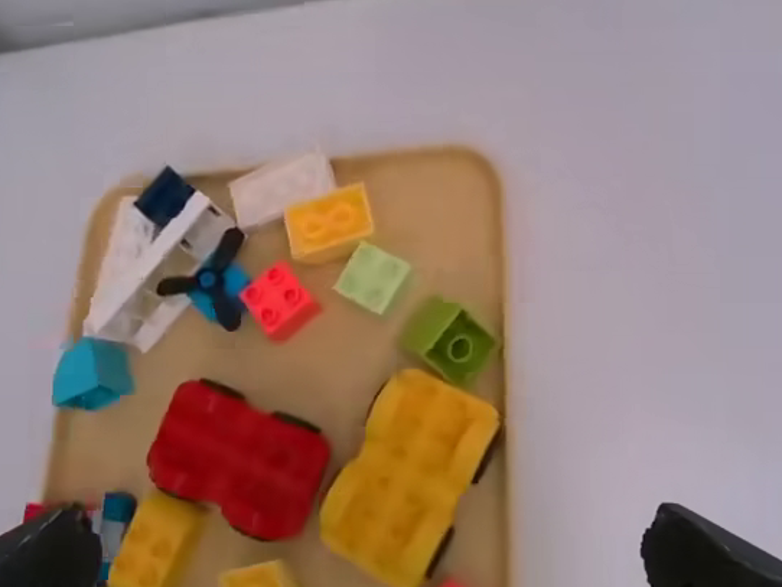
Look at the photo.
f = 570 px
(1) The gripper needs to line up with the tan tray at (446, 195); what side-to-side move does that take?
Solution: Approximately 4.7cm right.
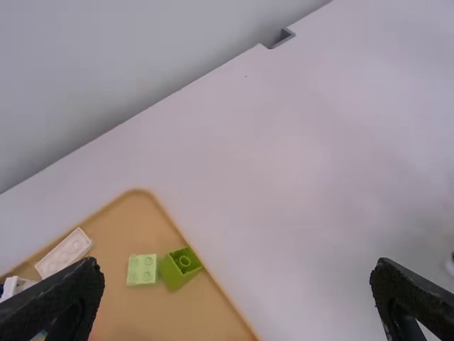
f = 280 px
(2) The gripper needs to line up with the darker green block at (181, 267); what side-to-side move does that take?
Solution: Approximately 5.8cm left.
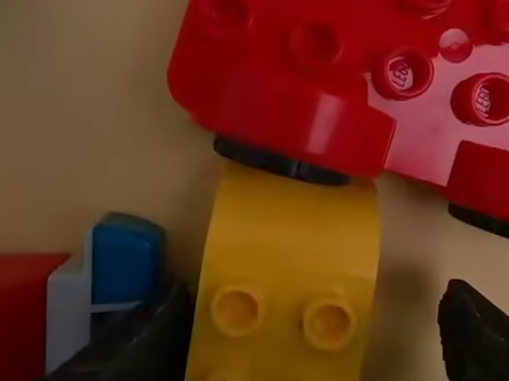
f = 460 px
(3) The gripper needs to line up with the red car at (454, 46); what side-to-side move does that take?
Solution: Approximately 2.5cm right.
